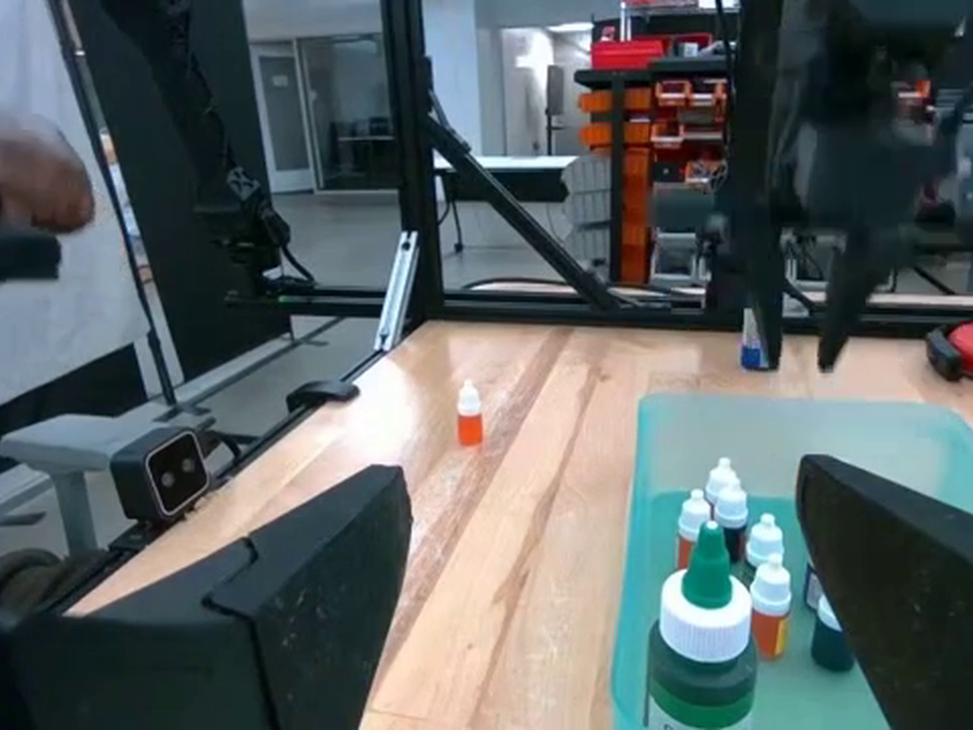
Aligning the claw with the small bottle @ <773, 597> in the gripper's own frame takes 92 mm right and 140 mm down.
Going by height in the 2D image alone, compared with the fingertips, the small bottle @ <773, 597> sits lower.
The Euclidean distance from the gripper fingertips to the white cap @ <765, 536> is 238 mm.
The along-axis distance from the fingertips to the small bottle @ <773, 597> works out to 139 mm.
